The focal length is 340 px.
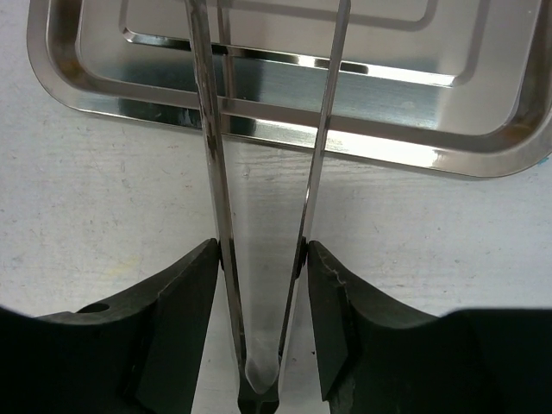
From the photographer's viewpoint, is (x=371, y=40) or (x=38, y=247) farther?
(x=38, y=247)

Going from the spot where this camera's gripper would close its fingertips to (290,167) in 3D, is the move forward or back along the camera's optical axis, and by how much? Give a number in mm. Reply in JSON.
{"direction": "forward", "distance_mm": 19}

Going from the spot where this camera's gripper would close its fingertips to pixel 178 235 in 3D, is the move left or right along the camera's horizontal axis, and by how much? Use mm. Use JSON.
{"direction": "left", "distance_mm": 45}

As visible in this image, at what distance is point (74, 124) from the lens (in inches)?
7.09

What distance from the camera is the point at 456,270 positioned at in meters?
0.162

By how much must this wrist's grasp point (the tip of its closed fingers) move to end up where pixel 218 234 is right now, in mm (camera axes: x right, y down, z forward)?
(-23, -5, 25)

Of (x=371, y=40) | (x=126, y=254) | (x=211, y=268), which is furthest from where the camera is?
(x=126, y=254)

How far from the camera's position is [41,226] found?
186mm

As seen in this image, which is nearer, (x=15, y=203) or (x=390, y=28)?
(x=390, y=28)

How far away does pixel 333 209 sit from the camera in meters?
0.167

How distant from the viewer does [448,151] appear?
5.96 inches

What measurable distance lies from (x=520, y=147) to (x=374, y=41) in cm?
8.1

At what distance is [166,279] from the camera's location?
3.90 inches

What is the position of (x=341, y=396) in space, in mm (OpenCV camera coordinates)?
(15, 43, 78)

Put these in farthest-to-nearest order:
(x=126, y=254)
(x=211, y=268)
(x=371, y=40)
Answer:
(x=126, y=254) → (x=371, y=40) → (x=211, y=268)

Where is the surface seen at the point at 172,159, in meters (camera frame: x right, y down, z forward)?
(-0.054, -0.027, 0.175)

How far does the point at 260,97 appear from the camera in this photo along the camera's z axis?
0.545ft

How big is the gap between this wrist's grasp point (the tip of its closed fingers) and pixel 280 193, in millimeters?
34

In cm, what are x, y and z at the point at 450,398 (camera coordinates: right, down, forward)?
(2.0, 2.1, 3.7)

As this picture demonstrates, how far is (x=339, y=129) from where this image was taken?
158 millimetres

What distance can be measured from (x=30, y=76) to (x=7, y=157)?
4.6cm

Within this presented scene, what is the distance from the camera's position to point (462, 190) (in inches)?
6.27

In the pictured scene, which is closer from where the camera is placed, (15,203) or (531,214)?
(531,214)

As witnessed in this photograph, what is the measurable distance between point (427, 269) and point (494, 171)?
0.054 m

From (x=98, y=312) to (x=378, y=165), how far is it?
0.439 feet

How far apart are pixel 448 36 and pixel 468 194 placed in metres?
0.074
